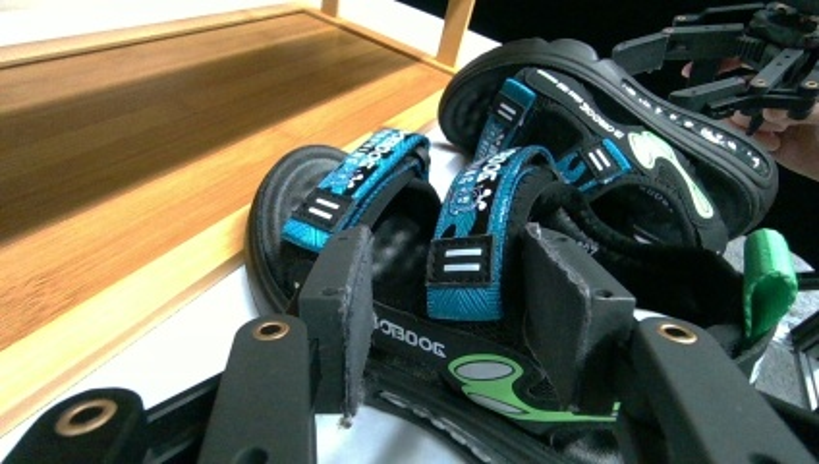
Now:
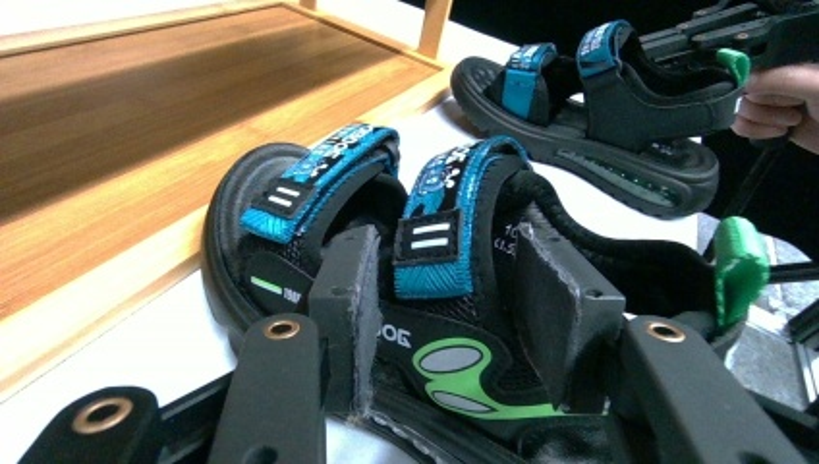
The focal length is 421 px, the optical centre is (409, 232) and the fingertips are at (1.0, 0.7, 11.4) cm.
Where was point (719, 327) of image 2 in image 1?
[746, 339]
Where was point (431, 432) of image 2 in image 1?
[469, 425]
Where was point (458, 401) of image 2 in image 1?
[494, 403]
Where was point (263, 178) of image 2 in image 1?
[300, 181]
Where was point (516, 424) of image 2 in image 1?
[548, 425]
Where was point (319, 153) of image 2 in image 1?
[354, 162]
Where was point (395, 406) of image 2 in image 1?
[434, 402]
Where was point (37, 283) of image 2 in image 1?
[99, 274]
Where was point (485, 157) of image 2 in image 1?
[517, 175]
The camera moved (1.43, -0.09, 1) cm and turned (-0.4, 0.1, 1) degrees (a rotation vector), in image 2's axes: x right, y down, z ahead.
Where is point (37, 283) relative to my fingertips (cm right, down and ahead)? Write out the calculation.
In image 1: (99, 274)
Lens distortion: small
Without the rotation = (99, 274) rotated by (0.4, -0.1, -1) degrees = (99, 276)
Shift in x = 99 - 37 = 62 px
Pixels from centre = 99 - 409 = -310 px
Depth = (focal length * move right - pixels from centre * move ahead) / shift = (421 * 1.43 - (-310) * 1) / 62 = (602.03 - (-310)) / 62 = 912.03 / 62 = 14.7 cm
Right of the camera = (x - centre x) * depth / focal length = (37 - 409) * 14.7 / 421 = -13.0 cm
Down from the camera = (y - centre y) * depth / focal length = (283 - 232) * 14.7 / 421 = 1.8 cm
From the fingertips = (right, down, depth) - fingertips = (-13.0, 1.8, 14.7) - (1.0, 0.7, 11.4) = (-14.0, 1.1, 3.3) cm
Would the fingertips close on that exact spot? no
